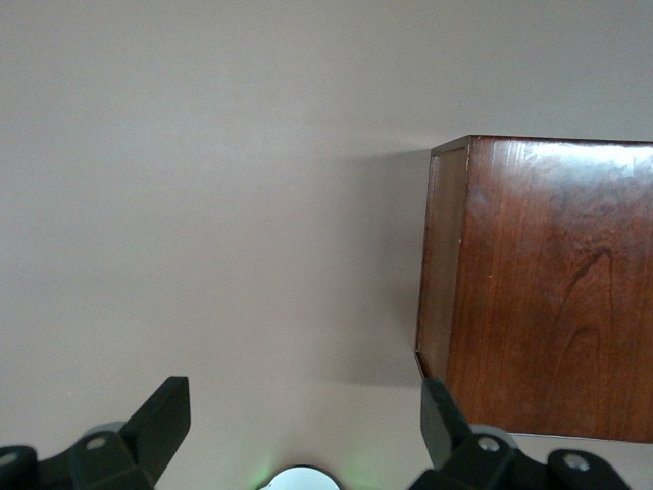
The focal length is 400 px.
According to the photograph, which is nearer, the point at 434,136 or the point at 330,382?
the point at 434,136

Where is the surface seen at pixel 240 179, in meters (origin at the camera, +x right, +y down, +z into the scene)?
(-0.146, -0.115, 0.647)

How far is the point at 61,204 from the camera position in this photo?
672 millimetres

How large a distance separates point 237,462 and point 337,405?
0.742ft

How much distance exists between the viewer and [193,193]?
656mm

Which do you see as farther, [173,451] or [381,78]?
[381,78]

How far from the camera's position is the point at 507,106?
23.79 inches

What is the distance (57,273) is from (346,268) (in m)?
0.511

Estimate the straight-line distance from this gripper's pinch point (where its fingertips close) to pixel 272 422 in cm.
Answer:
61.8

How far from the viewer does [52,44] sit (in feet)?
2.057

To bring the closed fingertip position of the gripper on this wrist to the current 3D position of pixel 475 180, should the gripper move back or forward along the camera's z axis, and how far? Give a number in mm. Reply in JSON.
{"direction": "forward", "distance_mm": 257}

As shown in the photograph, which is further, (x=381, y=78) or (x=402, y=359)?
(x=402, y=359)

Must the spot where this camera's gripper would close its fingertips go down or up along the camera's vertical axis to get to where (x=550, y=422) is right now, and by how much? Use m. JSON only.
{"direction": "down", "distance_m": 0.142}

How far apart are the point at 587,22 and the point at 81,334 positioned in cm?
97.3

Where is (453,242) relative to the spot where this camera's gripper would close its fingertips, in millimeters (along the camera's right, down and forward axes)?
(155, -70, 296)

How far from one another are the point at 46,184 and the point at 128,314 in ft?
0.856

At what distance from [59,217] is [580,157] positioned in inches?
30.56

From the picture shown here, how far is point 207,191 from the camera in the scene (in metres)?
0.654

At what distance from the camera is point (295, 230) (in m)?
0.656

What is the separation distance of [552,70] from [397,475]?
73.0 centimetres

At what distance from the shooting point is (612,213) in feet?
1.374

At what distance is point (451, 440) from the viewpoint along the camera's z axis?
4.51 inches

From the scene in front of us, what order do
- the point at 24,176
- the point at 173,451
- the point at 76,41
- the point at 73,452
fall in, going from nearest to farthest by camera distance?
the point at 73,452
the point at 173,451
the point at 76,41
the point at 24,176

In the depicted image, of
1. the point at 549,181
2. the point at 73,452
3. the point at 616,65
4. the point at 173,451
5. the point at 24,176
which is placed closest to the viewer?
the point at 73,452

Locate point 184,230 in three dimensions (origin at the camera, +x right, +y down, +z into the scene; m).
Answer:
(-0.246, -0.032, 0.667)

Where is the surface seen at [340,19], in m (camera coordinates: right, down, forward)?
(0.016, -0.349, 0.597)

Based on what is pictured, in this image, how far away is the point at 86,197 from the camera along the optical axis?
66.7 cm
